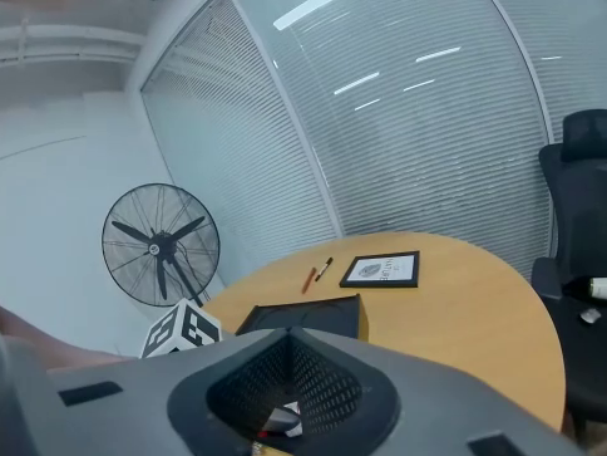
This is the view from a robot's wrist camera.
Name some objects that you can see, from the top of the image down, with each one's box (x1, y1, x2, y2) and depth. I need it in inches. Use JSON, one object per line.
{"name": "black electric fan", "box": [103, 183, 219, 307], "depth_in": 39.8}
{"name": "black tray", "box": [236, 294, 367, 340], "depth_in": 11.9}
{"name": "black and white marker cube", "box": [140, 299, 222, 358], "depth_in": 6.1}

